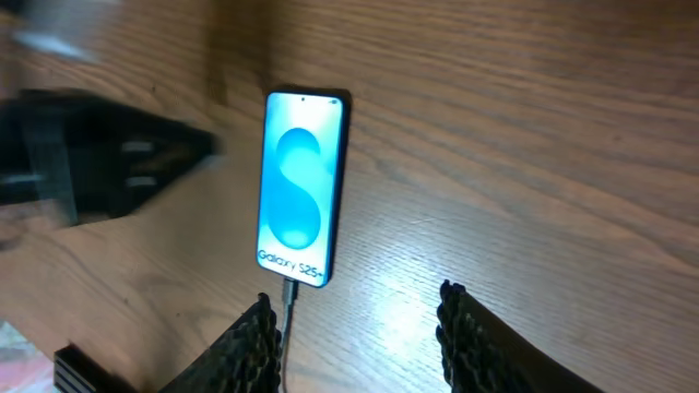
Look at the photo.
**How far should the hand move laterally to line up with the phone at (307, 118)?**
Left: 3.2 cm

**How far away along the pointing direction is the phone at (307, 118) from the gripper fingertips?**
Approx. 20.6 cm

